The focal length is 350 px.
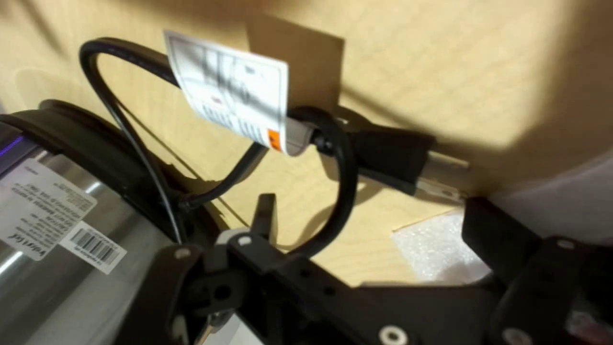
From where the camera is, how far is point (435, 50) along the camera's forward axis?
114 millimetres

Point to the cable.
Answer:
[347,186]

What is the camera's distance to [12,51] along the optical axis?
29.2 cm

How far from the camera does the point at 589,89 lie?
0.327 ft

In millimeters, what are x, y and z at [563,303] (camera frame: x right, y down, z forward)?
(59, 30, 82)

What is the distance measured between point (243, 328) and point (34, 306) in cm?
39.3

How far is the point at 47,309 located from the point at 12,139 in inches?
5.18

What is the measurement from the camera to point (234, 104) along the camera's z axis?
5.65 inches

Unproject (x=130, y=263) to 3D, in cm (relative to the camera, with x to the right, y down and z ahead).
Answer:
(-13.8, 7.0, 27.3)

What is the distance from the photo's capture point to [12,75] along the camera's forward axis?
1.101 ft

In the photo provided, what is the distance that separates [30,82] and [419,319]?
0.391m

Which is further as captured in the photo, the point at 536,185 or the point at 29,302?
the point at 29,302

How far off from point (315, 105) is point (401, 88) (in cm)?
4.3

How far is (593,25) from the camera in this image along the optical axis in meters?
0.089

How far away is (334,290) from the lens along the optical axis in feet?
0.280

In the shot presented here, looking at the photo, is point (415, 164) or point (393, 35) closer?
point (393, 35)

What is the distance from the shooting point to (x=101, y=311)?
0.856 feet

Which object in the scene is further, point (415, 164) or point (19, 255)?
point (19, 255)
